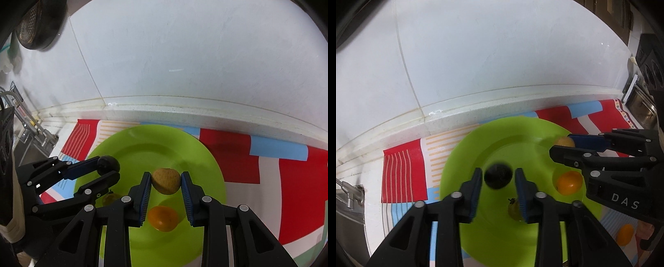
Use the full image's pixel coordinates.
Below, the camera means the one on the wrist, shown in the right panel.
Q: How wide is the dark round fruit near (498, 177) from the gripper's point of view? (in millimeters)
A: It's about 27 millimeters across.
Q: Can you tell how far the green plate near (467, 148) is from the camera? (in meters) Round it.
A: Roughly 0.17 meters.
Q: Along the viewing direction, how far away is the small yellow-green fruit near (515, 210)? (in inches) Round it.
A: Roughly 4 inches.
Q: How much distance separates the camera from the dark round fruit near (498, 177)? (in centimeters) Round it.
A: 11 centimeters.
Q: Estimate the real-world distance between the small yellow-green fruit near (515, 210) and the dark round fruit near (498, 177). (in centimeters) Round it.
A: About 4 centimeters, straight-line.
